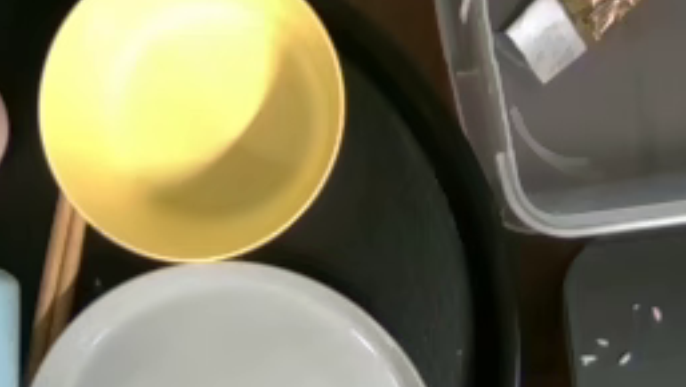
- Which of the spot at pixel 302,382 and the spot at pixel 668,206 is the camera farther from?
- Farther: the spot at pixel 302,382
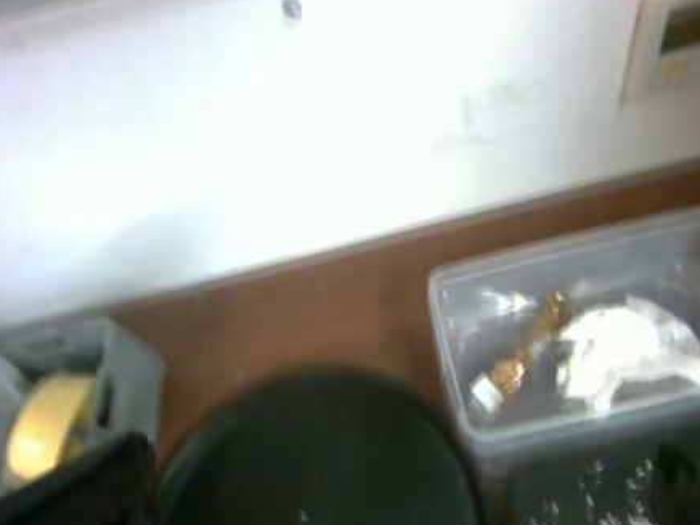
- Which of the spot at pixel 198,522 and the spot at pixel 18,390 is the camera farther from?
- Farther: the spot at pixel 18,390
